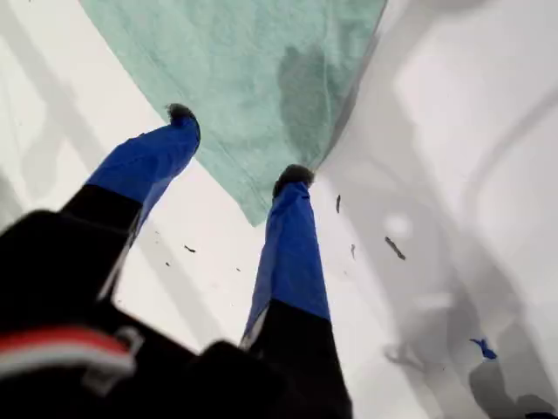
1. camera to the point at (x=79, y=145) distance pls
roughly 36.6 centimeters
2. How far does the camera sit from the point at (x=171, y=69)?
roughly 28.6 centimeters
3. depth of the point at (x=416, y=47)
roughly 18.6 centimeters
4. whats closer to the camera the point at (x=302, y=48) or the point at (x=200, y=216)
the point at (x=302, y=48)
